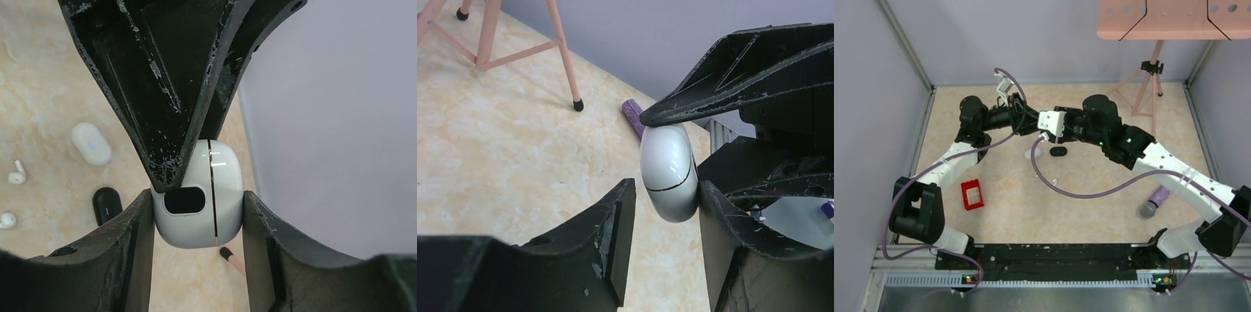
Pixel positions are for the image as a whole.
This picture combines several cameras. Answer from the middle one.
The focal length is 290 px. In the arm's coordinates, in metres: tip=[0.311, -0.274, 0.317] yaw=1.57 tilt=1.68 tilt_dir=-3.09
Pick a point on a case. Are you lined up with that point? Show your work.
Case: pixel (668, 171)
Going straight down, the gripper lands at: (664, 187)
Error right in the image ≈ -0.009 m
Error up in the image ≈ -0.011 m, after correcting for the viewing angle (in raw pixels, the point is above the landing spot)
Image right, in the arm's axes = (cos(yaw), sin(yaw)) = (cos(1.57), sin(1.57)) = (0.001, 1.000)
Image up, in the arm's axes = (-sin(yaw), cos(yaw)) = (-1.000, 0.001)
Move = error right × image right + error up × image up = -0.009 × (0.001, 1.000) + (-0.011) × (-1.000, 0.001) = (0.011, -0.009) m
Goal = tip + move = (0.311, -0.274) + (0.011, -0.009) = (0.322, -0.283) m
Length of the move = √(0.011² + (-0.009)²) = 0.014 m
Lined up (within 0.02 m)? 0.014 < 0.02, so yes
